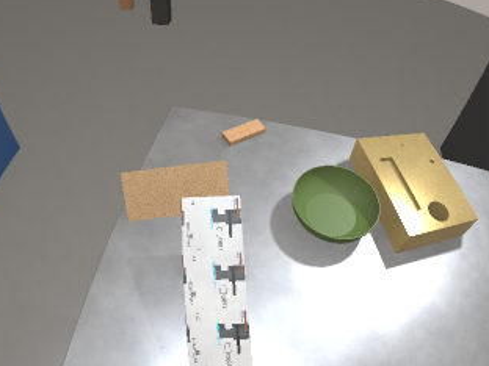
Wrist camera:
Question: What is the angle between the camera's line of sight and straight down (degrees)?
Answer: 39°.

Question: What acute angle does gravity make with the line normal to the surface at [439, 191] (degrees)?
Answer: 0°.

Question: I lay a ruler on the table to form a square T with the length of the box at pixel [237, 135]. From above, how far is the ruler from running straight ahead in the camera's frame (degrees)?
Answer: 32°.

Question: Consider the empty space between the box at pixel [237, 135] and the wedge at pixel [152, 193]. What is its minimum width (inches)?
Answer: 2.8 inches.

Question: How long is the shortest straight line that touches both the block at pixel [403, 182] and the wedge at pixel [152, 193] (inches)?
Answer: 7.6 inches.

